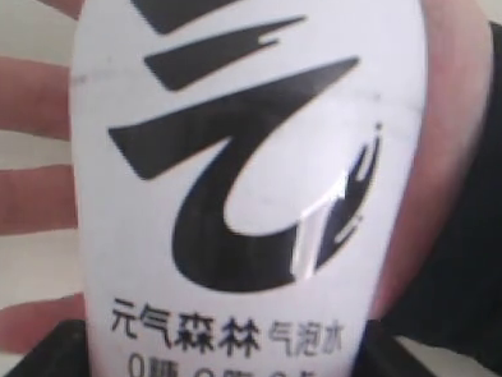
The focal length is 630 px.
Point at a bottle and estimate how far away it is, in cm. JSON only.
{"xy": [249, 63], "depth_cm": 8.3}
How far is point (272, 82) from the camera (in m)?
0.083
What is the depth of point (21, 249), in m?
0.248
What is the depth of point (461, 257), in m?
0.168
